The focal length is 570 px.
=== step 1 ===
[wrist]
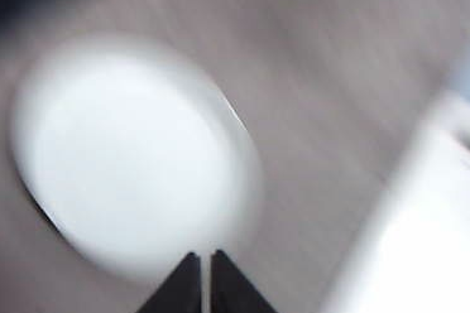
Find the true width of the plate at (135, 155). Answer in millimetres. Around 184 mm
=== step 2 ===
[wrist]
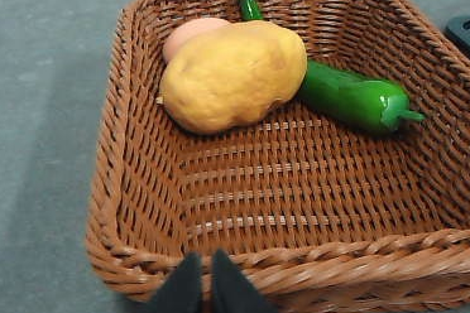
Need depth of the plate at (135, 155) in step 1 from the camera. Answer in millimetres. Around 475 mm
